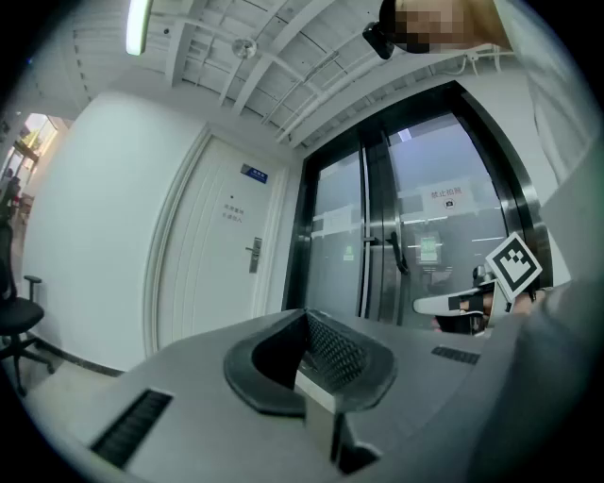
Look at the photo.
> depth from camera for the small blue sign at pixel [254, 174]
approx. 1.34 meters
> What's the camera depth reading for the surface at [293, 153]?
approx. 1.67 meters
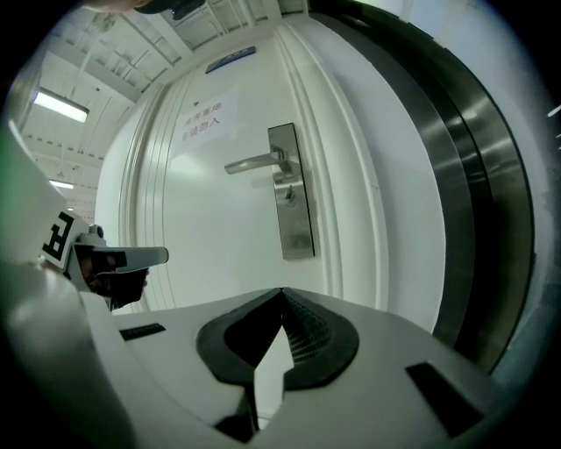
> depth from camera for the surface at [209, 164]
approx. 0.35 meters
> What's the camera depth reading for the surface at [324, 190]?
approx. 0.25 meters
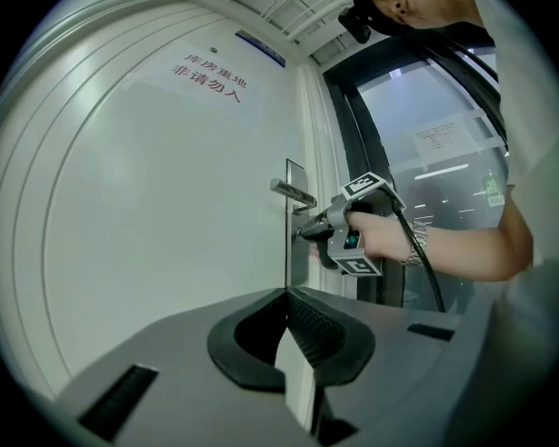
> depth from camera for the surface at [196, 217]
approx. 0.20 meters
> What's the camera depth reading for the surface at [174, 209]?
approx. 0.18 meters
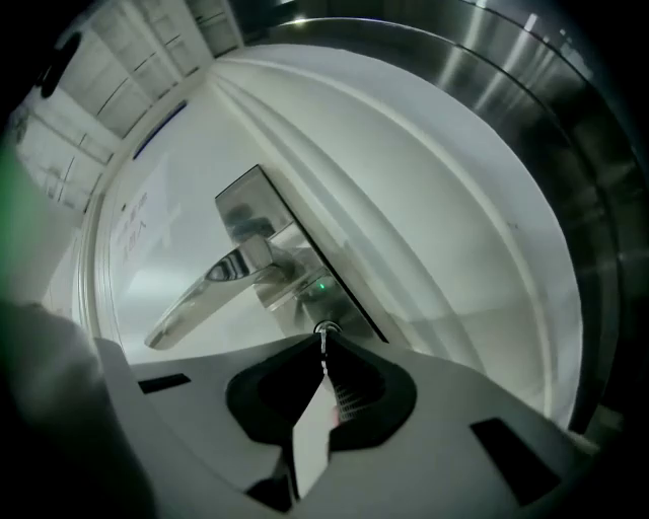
> depth from camera for the surface at [418, 337]
approx. 0.10 meters
> What's the camera depth reading for the surface at [362, 135]?
approx. 0.11 meters
